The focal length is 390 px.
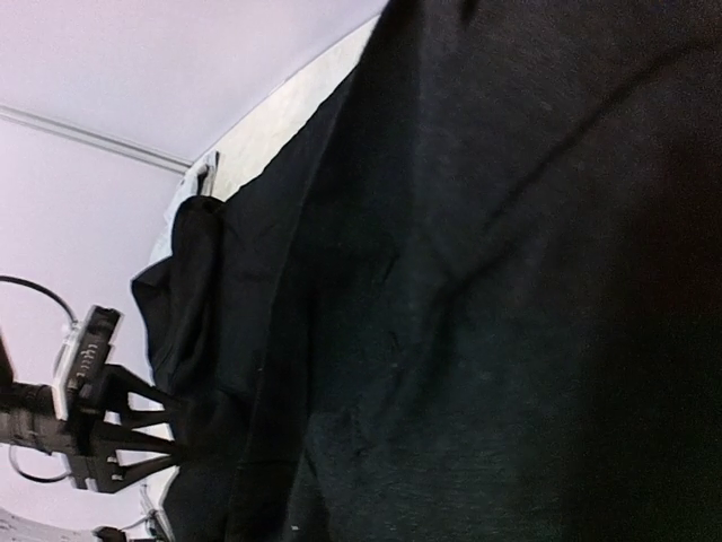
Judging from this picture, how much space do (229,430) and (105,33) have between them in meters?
0.535

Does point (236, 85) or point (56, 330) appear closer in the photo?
point (236, 85)

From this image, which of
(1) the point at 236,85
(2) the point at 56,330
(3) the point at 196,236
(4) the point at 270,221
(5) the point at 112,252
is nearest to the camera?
(4) the point at 270,221

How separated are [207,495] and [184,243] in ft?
1.102

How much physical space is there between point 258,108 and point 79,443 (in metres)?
0.478

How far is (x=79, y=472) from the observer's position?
0.694ft

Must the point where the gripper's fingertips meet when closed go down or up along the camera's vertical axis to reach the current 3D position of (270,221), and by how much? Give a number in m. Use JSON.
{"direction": "up", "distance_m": 0.102}

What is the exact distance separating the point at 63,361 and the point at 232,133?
1.510 feet

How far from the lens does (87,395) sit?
0.238 meters

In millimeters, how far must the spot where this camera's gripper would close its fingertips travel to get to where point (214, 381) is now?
367

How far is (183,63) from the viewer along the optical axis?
465 millimetres

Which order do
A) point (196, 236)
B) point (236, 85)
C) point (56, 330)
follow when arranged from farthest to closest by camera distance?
point (56, 330)
point (236, 85)
point (196, 236)

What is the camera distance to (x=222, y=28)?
0.401 meters

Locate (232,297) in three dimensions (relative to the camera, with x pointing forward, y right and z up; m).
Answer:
(0.419, -0.147, -0.031)

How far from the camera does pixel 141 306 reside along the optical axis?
0.517m

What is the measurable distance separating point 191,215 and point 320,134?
23.8 cm

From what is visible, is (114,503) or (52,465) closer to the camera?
(52,465)

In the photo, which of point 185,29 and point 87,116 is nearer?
point 185,29

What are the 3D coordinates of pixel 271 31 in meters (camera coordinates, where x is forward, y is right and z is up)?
(0.405, -0.113, 0.295)

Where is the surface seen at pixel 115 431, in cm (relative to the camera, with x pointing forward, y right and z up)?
(23.0, -18.5, -12.1)

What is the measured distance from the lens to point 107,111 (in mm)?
574

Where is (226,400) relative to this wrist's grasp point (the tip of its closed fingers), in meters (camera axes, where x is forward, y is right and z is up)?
(0.265, -0.139, -0.079)

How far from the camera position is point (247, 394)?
0.352 meters

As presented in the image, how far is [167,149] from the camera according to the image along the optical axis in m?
0.728

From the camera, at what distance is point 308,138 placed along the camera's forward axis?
37.0 cm

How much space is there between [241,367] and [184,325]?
121 mm
